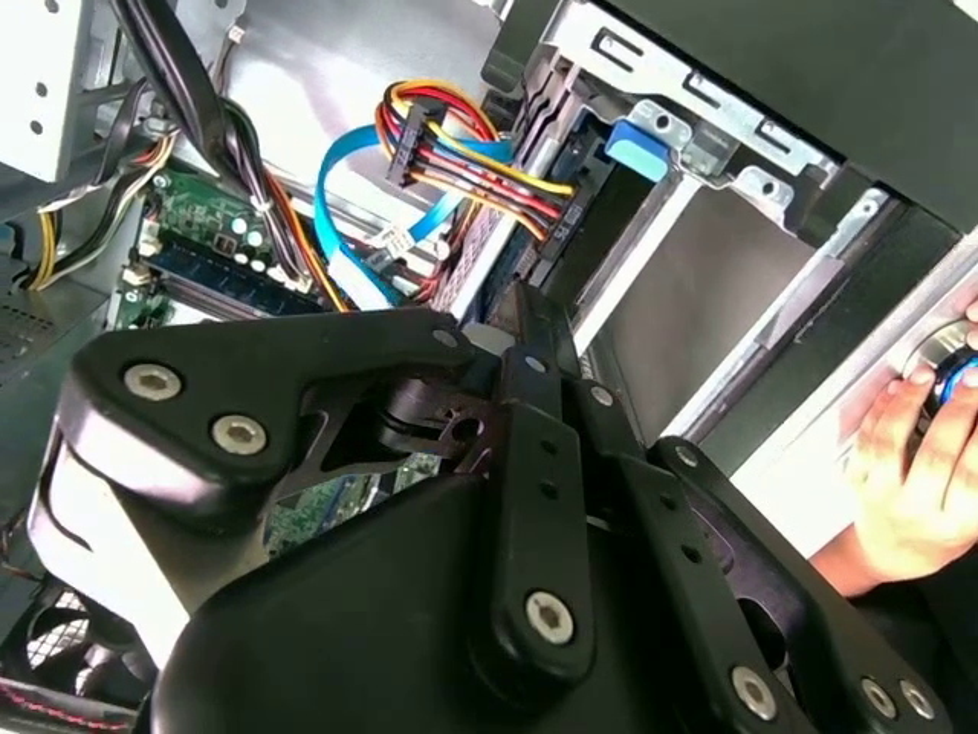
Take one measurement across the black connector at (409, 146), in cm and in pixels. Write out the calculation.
Physical size ≈ 2.5 cm
Opposite edges: (392, 183), (433, 100)
Size in the image = √((433 - 392)² + (183 - 100)²) = 93 px
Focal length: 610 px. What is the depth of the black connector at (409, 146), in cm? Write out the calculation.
Distance = focal length · physical size / size in the image = 610 · 2.5 / 93 = 16.4 cm
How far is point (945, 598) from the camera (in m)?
0.496
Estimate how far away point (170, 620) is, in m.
0.065
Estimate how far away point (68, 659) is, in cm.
31.6
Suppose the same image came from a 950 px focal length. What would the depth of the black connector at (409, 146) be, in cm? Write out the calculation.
Distance = focal length · physical size / size in the image = 950 · 2.5 / 93 = 25.5 cm
